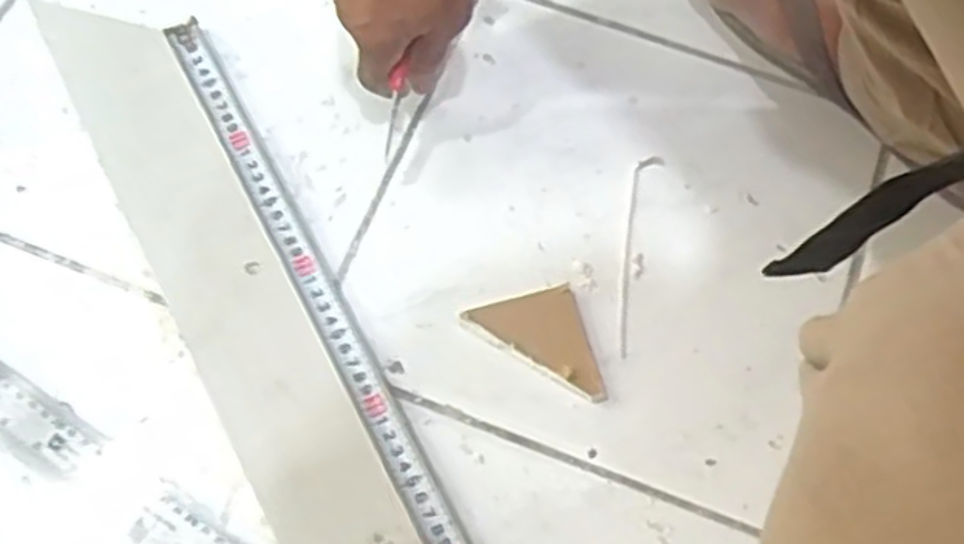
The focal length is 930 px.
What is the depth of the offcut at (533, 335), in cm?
56.0
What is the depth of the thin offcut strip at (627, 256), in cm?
59.1
